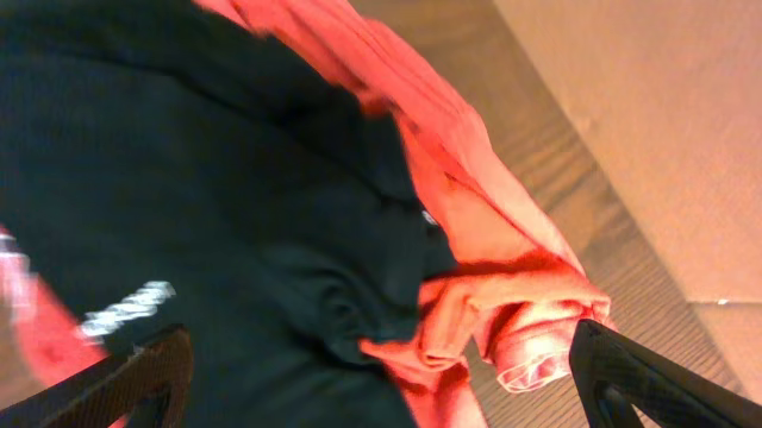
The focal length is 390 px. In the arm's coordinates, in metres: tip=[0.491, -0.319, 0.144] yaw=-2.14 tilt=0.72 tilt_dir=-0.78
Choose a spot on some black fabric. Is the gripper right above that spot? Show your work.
Black fabric: pixel (205, 176)
Going straight down, the gripper lands at: (336, 334)
Gap right in the picture ≈ -0.074 m
Gap up in the picture ≈ 0.081 m
Picture right, in the arm's axes = (cos(yaw), sin(yaw)) = (cos(-2.14), sin(-2.14)) = (-0.539, -0.842)
Picture up, in the arm's axes = (-sin(yaw), cos(yaw)) = (0.842, -0.539)
Move = gap right × picture right + gap up × picture up = -0.074 × (-0.539, -0.842) + 0.081 × (0.842, -0.539) = (0.108, 0.019) m
Target = tip + move = (0.491, -0.319) + (0.108, 0.019) = (0.599, -0.300) m
Length of the move = √(0.108² + 0.019²) = 0.110 m
Lined up (within 0.02 m)? 0.110 ≥ 0.02, so no
